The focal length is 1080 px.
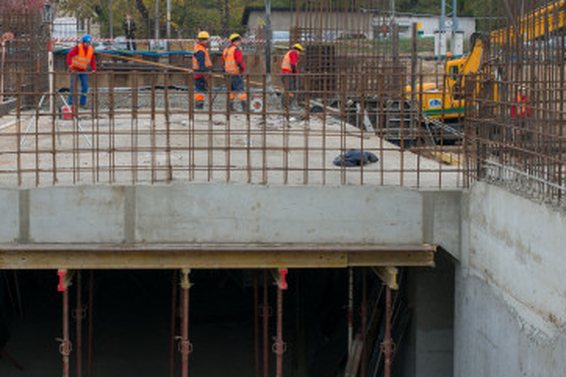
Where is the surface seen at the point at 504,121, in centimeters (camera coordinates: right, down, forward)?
(229, -70, 1145)

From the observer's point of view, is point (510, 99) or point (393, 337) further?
point (393, 337)

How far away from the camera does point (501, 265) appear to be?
11191 mm

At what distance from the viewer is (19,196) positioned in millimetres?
12014

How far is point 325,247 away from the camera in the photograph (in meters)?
12.3

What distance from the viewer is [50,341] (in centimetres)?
1774

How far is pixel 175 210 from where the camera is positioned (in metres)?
12.2

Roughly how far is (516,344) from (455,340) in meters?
2.00

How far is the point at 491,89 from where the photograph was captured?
11888 mm

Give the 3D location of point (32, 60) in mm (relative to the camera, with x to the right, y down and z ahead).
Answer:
(-5679, -2908, 24041)

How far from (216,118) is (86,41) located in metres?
3.53

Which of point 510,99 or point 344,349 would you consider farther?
point 344,349

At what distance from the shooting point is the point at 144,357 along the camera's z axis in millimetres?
17031

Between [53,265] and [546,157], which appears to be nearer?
[546,157]

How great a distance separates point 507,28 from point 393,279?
3.06 metres

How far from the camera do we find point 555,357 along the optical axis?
9.74m

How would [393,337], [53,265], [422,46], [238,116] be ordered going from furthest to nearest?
1. [422,46]
2. [238,116]
3. [393,337]
4. [53,265]

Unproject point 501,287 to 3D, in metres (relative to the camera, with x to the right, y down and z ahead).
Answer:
(2.22, 1.01, 11.21)

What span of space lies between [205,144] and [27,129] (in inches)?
158

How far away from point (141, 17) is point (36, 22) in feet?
91.1

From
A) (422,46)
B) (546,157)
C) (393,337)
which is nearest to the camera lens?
(546,157)

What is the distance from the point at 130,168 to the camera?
39.9ft

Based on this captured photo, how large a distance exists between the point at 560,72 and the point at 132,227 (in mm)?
4919
